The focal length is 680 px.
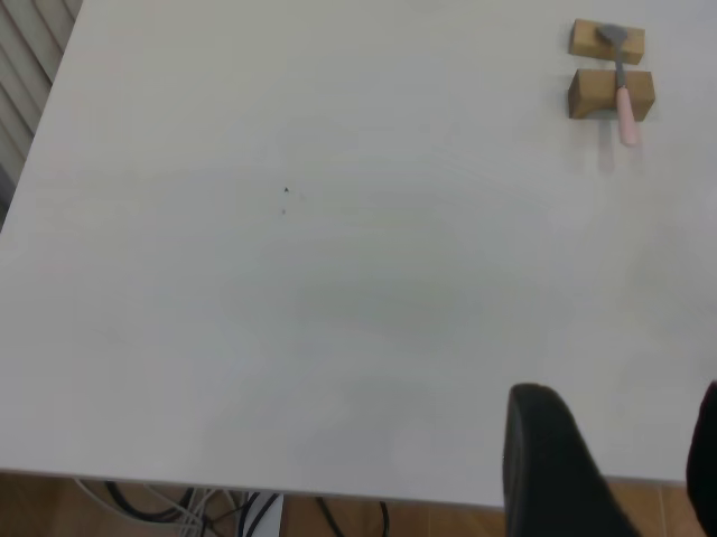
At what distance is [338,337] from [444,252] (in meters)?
0.11

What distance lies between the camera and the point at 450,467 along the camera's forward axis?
18.11 inches

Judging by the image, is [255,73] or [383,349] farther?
[255,73]

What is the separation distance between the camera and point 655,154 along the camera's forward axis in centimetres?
56.9

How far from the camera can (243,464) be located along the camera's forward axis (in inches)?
18.19

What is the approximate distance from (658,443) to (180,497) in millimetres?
1110

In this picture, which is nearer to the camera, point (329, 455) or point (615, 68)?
point (329, 455)

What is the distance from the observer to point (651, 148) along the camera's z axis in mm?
572

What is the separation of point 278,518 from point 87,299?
0.95 meters

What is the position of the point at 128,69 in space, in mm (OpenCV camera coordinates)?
(-210, -184, 613)

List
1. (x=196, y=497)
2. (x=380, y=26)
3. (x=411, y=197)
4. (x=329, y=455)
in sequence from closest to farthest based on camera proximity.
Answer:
(x=329, y=455) < (x=411, y=197) < (x=380, y=26) < (x=196, y=497)

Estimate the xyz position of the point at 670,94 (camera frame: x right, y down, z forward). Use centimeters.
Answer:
(26.2, -15.7, 59.7)

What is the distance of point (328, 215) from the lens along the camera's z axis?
1.791 ft

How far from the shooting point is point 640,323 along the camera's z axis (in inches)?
19.81

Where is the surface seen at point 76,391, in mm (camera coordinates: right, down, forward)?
(-202, 80, 485)

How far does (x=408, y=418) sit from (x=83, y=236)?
28.8 cm

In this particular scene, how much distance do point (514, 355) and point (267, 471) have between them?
0.626 feet

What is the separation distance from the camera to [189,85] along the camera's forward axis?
0.60 metres

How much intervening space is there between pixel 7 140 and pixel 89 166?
0.37 meters

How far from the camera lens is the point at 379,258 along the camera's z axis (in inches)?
20.80

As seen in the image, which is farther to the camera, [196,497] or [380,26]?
[196,497]

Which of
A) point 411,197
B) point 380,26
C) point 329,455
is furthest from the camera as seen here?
point 380,26

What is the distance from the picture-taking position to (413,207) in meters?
0.55
